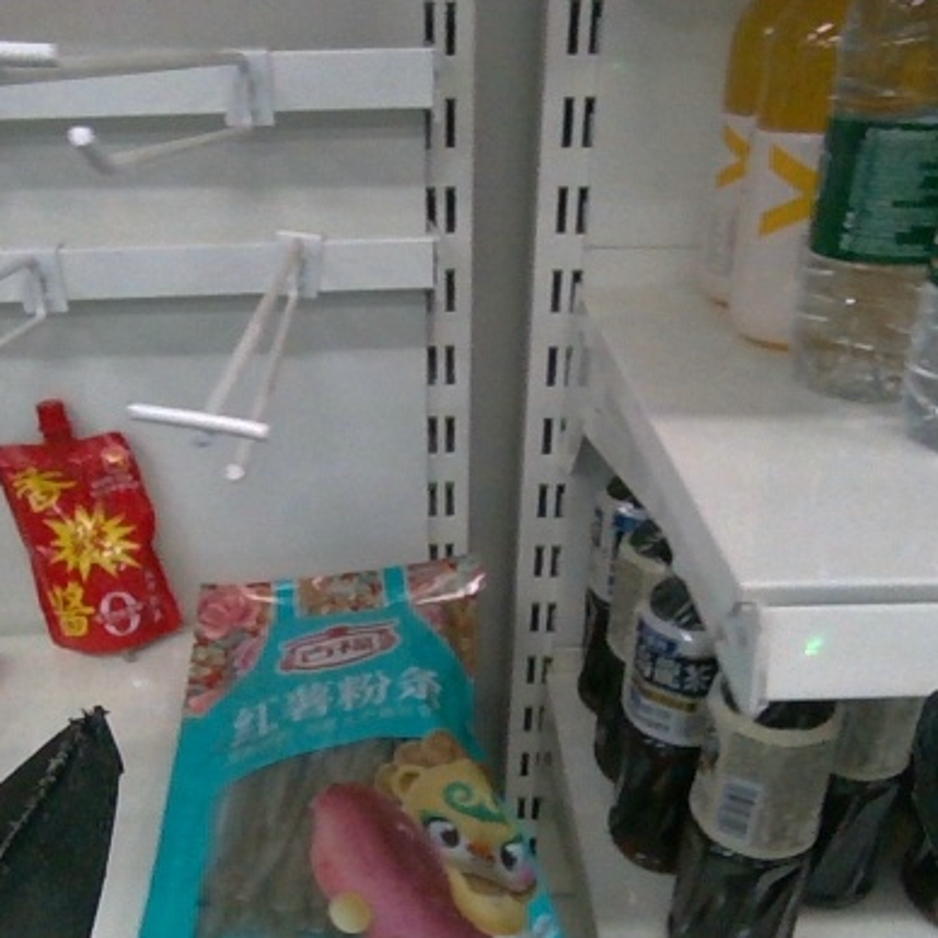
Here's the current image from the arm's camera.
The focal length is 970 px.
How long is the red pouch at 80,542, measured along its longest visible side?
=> 176 millimeters.
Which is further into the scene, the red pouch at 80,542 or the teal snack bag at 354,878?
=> The red pouch.
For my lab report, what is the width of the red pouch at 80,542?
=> 89 millimeters.
